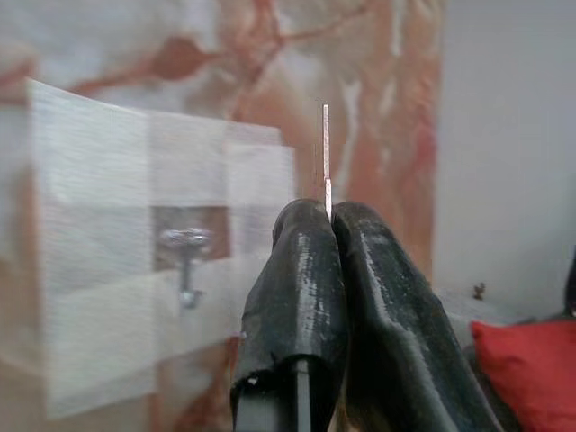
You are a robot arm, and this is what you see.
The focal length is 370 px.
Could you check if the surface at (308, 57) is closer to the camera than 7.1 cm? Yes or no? no
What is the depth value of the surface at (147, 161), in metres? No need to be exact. 0.13 m
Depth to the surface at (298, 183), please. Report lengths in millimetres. 170 mm
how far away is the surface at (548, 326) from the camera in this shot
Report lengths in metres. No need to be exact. 0.78 m
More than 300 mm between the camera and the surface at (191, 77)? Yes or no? no
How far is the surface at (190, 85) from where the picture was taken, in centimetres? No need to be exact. 14 cm
